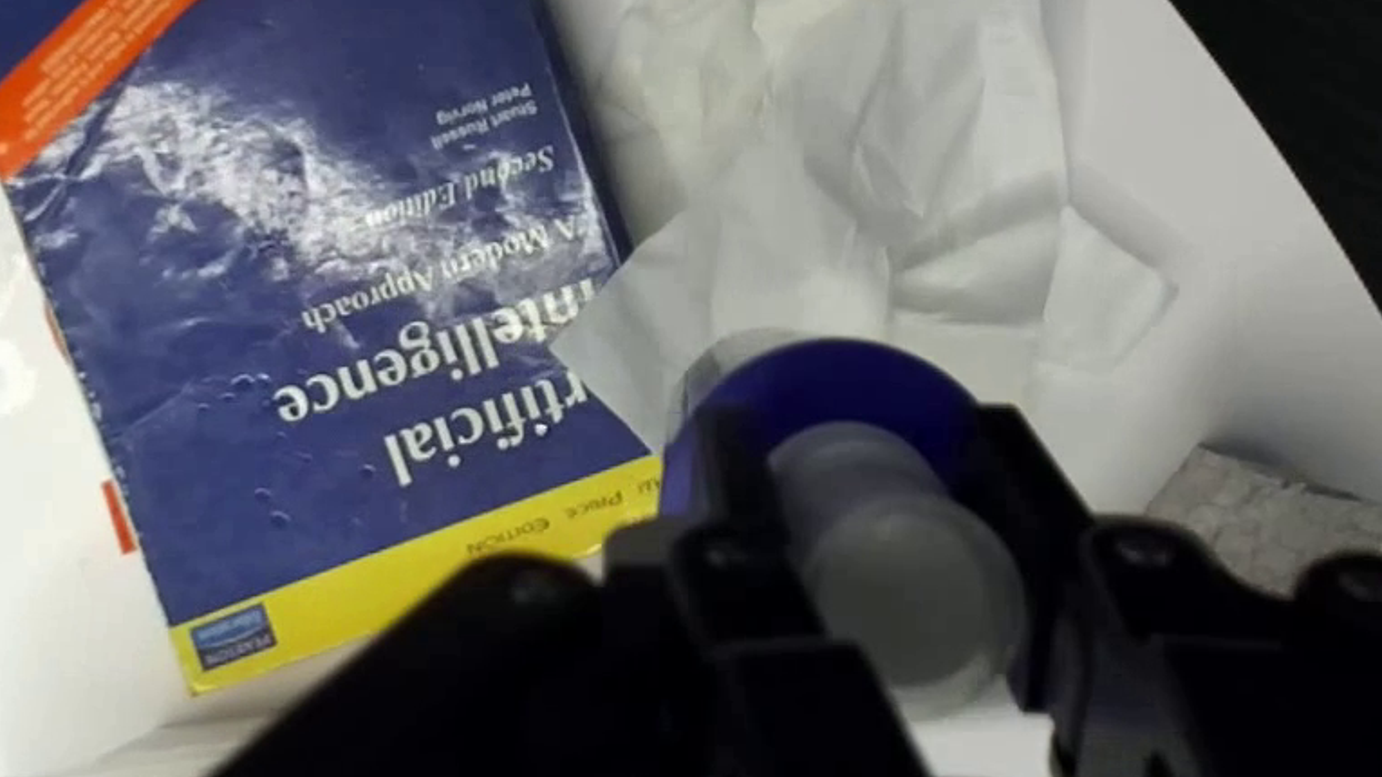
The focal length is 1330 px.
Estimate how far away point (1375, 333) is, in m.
0.478
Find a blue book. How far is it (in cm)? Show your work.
Pixel: (284, 121)
Edges: (66, 345), (592, 157)
Size in pixels = sqrt((592 - 66)**2 + (345 - 157)**2) = 559 px
Actual size ~ 17.9 cm
Distance = focal length * actual size / size in pixels = 1330 * 17.9 / 559 = 42.6 cm
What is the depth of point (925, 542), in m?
0.138
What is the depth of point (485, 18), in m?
0.425
